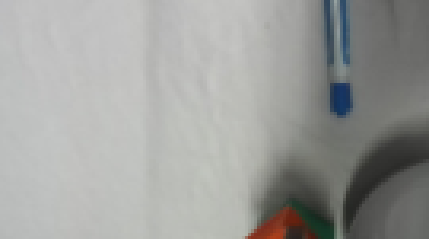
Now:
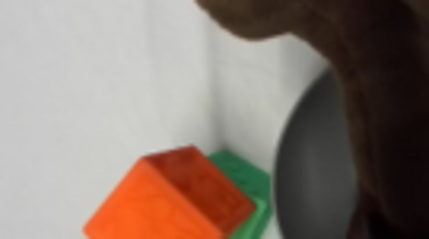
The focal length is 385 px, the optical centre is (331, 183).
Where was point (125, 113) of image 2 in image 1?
[213, 159]
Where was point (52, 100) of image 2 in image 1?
[150, 141]
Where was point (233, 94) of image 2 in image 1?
[304, 158]
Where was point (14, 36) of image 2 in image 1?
[124, 87]
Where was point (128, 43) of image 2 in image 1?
[226, 108]
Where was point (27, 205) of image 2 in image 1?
[109, 220]
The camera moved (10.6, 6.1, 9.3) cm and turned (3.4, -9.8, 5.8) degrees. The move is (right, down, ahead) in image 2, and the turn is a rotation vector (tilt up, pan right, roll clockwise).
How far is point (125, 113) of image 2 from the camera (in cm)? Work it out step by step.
Match in image 1: (213, 159)
Lens distortion: small
With the camera's turn undone = (213, 159) rotated by (-3.4, 9.8, -5.8) degrees = (281, 191)
Disparity in x = 281 − 125 = 156 px
Pixels from centre = 281 − 331 = -50 px
Depth = (focal length × move right − pixels from centre × move ahead) ÷ disparity = (385 × 10.6 − (-50) × 9.3) ÷ 156 = (4081 − (-465)) ÷ 156 = 4546 ÷ 156 = 29.1 cm
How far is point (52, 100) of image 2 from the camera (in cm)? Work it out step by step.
Match in image 1: (150, 141)
Lens distortion: small
With the camera's turn undone = (150, 141) rotated by (-3.4, 9.8, -5.8) degrees = (224, 180)
Disparity in x = 224 − 52 = 172 px
Pixels from centre = 224 − 331 = -107 px
Depth = (focal length × move right − pixels from centre × move ahead) ÷ disparity = (385 × 10.6 − (-107) × 9.3) ÷ 172 = (4081 − (-995.1)) ÷ 172 = 5076.1 ÷ 172 = 29.5 cm
